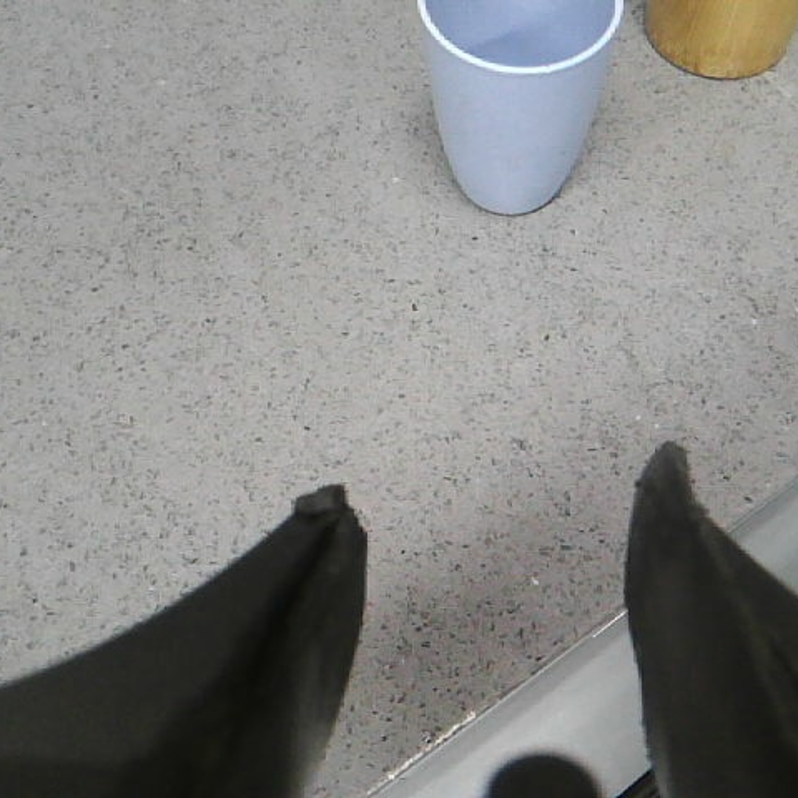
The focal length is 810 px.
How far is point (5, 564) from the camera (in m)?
0.314
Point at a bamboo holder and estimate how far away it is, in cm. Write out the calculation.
Pixel: (727, 30)
Opposite edges: (649, 39), (790, 39)
Apparent size = 790 − 649 = 141 px
Real size ≈ 7.3 cm
Distance = focal length × real size ÷ apparent size = 810 × 7.3 ÷ 141 = 41.9 cm
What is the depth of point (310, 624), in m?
0.093
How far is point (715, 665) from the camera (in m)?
0.089
